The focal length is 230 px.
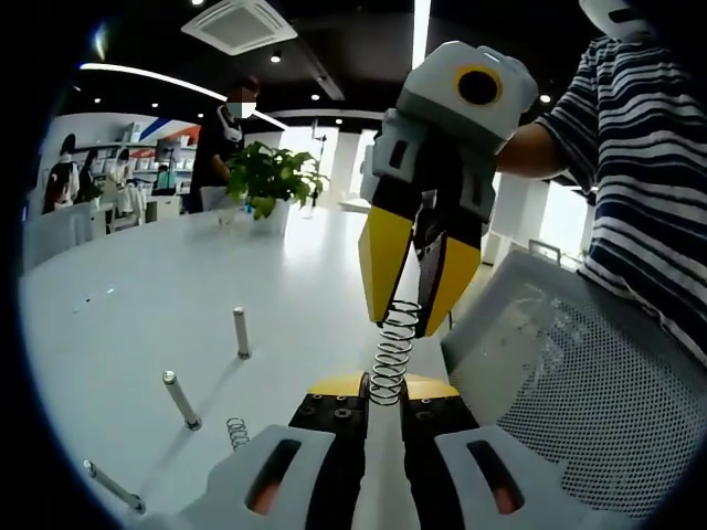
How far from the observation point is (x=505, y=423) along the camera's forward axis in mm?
168

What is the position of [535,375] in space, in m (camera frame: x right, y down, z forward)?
(0.166, 0.106, 0.178)

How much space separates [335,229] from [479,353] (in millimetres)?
895

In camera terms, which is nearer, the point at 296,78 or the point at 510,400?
the point at 510,400

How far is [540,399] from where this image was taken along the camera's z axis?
0.156m

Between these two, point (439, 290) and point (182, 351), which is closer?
point (439, 290)

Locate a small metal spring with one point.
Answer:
(391, 353)

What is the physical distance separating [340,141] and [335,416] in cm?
481.5

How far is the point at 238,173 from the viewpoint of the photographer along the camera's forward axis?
2.197ft

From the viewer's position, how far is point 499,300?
26.8 centimetres

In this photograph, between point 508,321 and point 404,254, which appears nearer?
point 404,254

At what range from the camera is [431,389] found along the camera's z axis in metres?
0.089

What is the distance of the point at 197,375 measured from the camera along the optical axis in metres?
0.168

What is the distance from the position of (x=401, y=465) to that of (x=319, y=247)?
63.6 cm

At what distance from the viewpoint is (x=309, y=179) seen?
0.749 m

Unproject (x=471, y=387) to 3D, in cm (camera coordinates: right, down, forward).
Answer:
(12.0, 14.0, 24.1)

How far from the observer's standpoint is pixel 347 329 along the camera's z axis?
0.315 meters

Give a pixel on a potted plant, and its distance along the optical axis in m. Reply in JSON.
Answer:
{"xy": [265, 177], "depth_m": 0.673}

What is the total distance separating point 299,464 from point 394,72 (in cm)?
386.8
